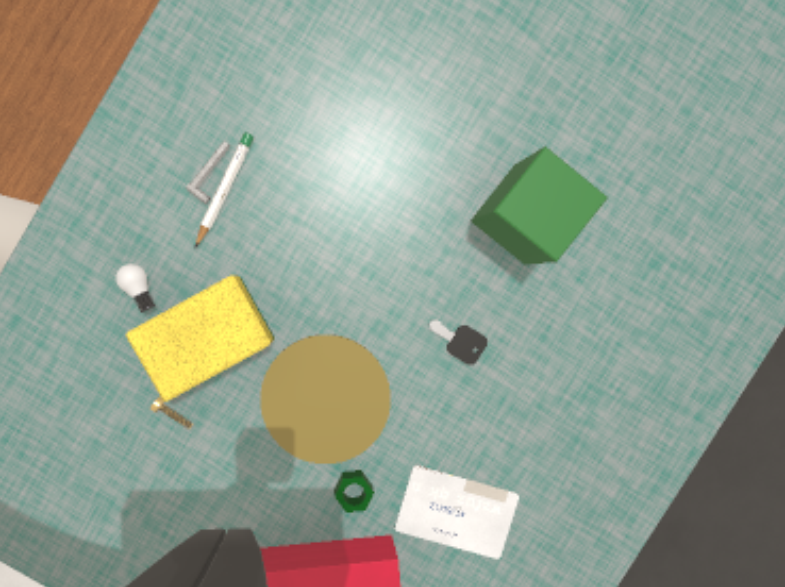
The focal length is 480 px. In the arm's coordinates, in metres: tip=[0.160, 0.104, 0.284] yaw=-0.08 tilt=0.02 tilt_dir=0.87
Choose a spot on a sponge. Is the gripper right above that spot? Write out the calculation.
Sponge: at (201, 337)
Going straight down, the gripper lands at: (294, 361)
Gap right in the picture ≈ -0.062 m
Gap up in the picture ≈ 0.022 m
Picture right, in the arm's axes = (cos(yaw), sin(yaw)) = (cos(-0.08), sin(-0.08)) = (0.997, -0.080)
Picture up, in the arm's axes = (-sin(yaw), cos(yaw)) = (0.080, 0.997)
Move = gap right × picture right + gap up × picture up = -0.062 × (0.997, -0.080) + 0.022 × (0.080, 0.997) = (-0.060, 0.027) m
New position = tip + move = (0.160, 0.104) + (-0.060, 0.027) = (0.100, 0.131) m
Distance to move = √((-0.060)² + 0.027²) = 0.066 m
Lined up (within 0.02 m)? 0.066 ≥ 0.02, so no
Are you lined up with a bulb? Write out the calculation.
Bulb: at (135, 286)
Going straight down, the gripper lands at: (294, 361)
Gap right in the picture ≈ -0.112 m
Gap up in the picture ≈ 0.058 m
Picture right, in the arm's axes = (cos(yaw), sin(yaw)) = (cos(-0.08), sin(-0.08)) = (0.997, -0.080)
Picture up, in the arm's axes = (-sin(yaw), cos(yaw)) = (0.080, 0.997)
Move = gap right × picture right + gap up × picture up = -0.112 × (0.997, -0.080) + 0.058 × (0.080, 0.997) = (-0.107, 0.067) m
New position = tip + move = (0.160, 0.104) + (-0.107, 0.067) = (0.053, 0.171) m
Distance to move = √((-0.107)² + 0.067²) = 0.126 m
Lined up (within 0.02 m)? 0.126 ≥ 0.02, so no
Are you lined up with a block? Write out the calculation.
Block: at (332, 585)
Going straight down, the gripper lands at: (294, 361)
Gap right in the picture ≈ 0.026 m
Gap up in the picture ≈ -0.154 m
Picture right, in the arm's axes = (cos(yaw), sin(yaw)) = (cos(-0.08), sin(-0.08)) = (0.997, -0.080)
Picture up, in the arm's axes = (-sin(yaw), cos(yaw)) = (0.080, 0.997)
Move = gap right × picture right + gap up × picture up = 0.026 × (0.997, -0.080) + (-0.154) × (0.080, 0.997) = (0.014, -0.156) m
New position = tip + move = (0.160, 0.104) + (0.014, -0.156) = (0.174, -0.052) m
Distance to move = √(0.014² + (-0.156)²) = 0.157 m
Lined up (within 0.02 m)? 0.157 ≥ 0.02, so no
